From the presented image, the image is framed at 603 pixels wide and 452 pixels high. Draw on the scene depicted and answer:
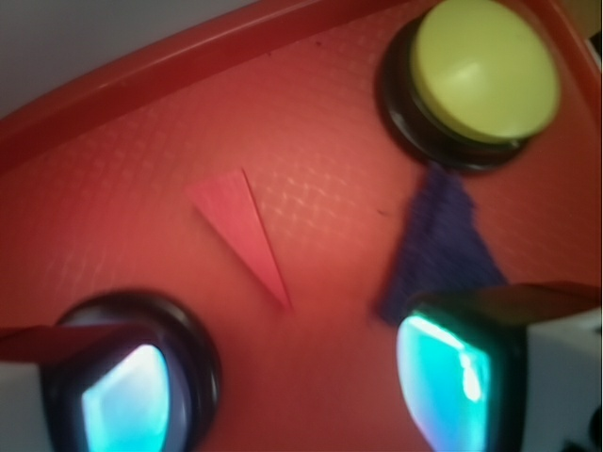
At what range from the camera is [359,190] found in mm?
153

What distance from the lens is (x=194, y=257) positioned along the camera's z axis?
148 millimetres

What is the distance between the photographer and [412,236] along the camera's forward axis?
14.3cm

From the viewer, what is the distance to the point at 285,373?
0.146m

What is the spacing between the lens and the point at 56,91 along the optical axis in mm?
142

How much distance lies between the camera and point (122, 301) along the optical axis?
0.440 feet

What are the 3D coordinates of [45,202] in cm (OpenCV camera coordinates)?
(-12.0, -1.4, 14.7)

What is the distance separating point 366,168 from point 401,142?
23 millimetres

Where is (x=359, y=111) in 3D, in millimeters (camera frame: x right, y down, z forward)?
(37, -60, 155)

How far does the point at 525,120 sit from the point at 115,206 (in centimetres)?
19.1

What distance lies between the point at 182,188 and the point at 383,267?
0.105 meters

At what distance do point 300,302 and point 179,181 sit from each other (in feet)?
0.271

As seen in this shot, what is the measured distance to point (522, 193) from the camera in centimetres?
15.7

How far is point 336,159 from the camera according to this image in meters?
0.153

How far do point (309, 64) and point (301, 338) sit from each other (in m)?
0.137

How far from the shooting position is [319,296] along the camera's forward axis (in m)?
0.149

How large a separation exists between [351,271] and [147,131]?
0.122 metres

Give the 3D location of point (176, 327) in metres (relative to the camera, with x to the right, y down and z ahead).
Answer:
(-0.048, 0.043, 0.135)

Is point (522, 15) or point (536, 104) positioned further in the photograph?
point (522, 15)
